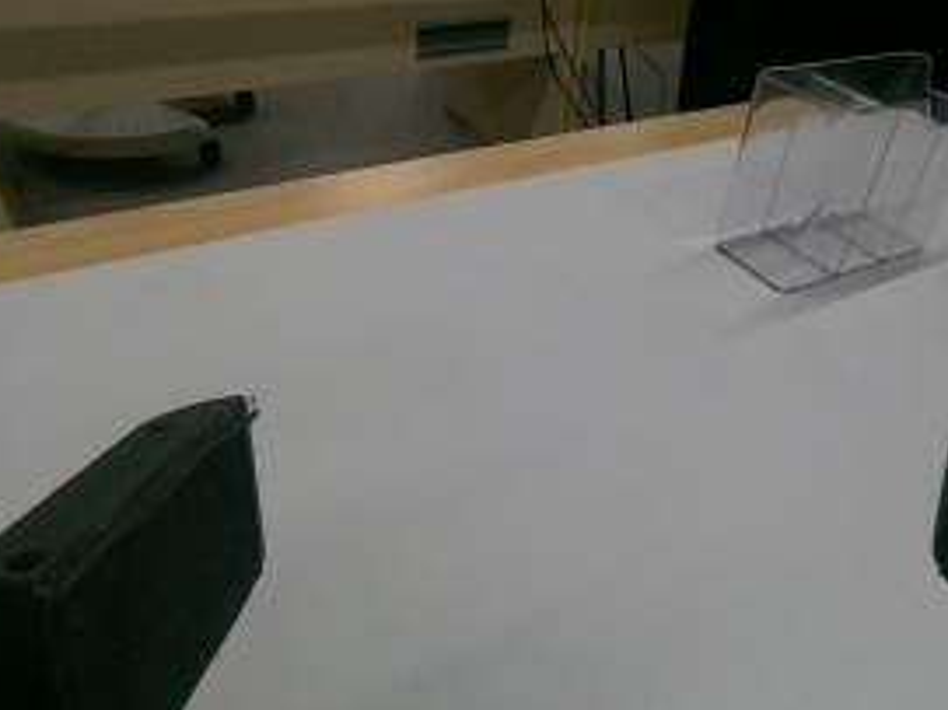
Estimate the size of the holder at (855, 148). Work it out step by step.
Real size: about 12.7 cm
Opposite edges: (824, 278), (882, 55)
Apparent size = sqrt((882 - 824)^2 + (278 - 55)^2) = 230 px
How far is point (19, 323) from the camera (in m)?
0.341
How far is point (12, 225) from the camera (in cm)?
131.1
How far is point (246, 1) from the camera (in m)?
1.306
